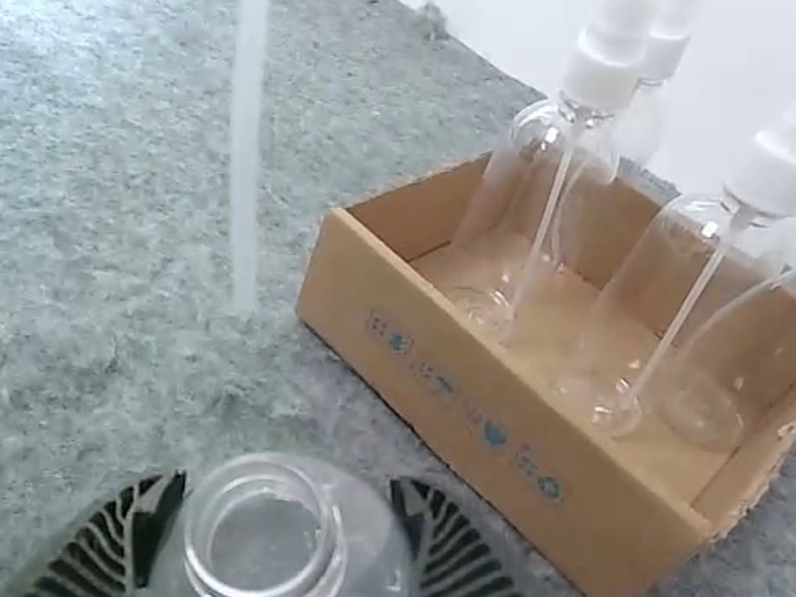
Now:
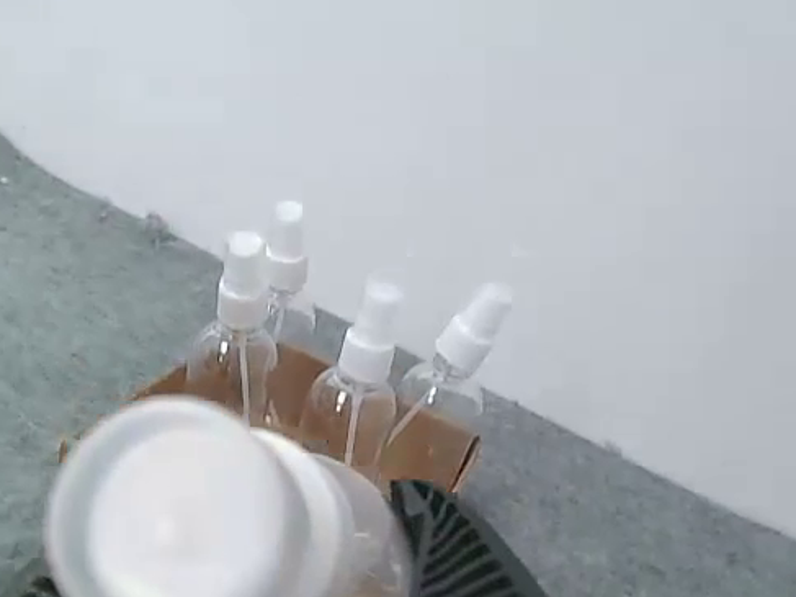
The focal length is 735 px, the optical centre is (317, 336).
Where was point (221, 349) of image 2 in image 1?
[547, 138]
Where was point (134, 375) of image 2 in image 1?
[393, 173]
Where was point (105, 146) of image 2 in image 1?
out of view
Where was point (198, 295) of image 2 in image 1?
[472, 103]
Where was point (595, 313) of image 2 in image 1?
out of view
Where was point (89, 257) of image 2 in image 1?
[352, 39]
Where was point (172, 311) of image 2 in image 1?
[439, 115]
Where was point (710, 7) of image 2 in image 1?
out of view
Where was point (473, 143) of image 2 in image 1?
out of view
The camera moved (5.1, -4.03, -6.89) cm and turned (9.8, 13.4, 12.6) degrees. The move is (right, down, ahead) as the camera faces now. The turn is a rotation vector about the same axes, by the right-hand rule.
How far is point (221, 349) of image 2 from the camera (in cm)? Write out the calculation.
Same point in image 1: (547, 138)
Lens distortion: small
Without the rotation = (547, 138) rotated by (-9.8, -13.4, -12.6) degrees = (333, 249)
Parallax in x = 333 - 221 = 112 px
Pixels from centre = 333 - 317 = 16 px
Depth = (focal length × move right - pixels from centre × move ahead) / parallax = (735 × 5.1 - 16 × (-6.89)) / 112 = (3748.5 - (-110.24)) / 112 = 3858.74 / 112 = 34.5 cm
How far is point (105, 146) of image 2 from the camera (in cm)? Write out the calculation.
Same point in image 1: out of view, so can't triangulate
Depth by eye ≈ 67.4 cm
